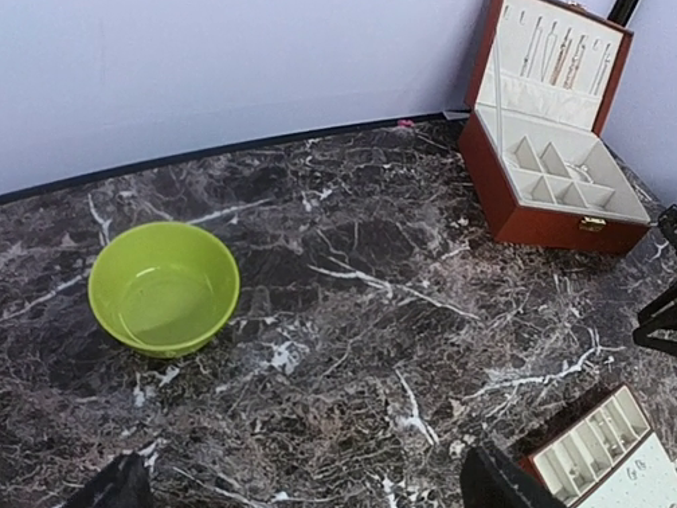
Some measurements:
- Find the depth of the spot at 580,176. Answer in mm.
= 623
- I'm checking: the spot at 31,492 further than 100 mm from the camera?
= yes
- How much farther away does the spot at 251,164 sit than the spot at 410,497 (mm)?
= 177
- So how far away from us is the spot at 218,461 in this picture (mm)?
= 298
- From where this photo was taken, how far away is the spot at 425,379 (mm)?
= 377
